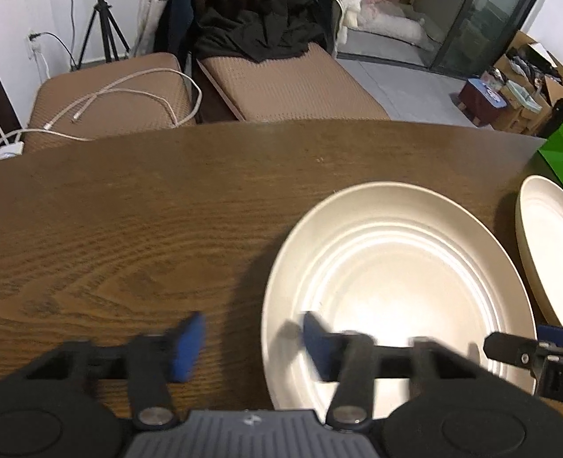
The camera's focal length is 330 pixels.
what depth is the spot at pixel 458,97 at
~179.5 centimetres

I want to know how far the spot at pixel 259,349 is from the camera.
~16.7 centimetres

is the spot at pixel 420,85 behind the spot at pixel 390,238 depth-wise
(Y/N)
Y

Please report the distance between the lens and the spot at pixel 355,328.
~17.7 centimetres

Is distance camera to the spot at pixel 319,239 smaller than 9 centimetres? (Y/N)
N

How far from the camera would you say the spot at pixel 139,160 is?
~21.3 centimetres

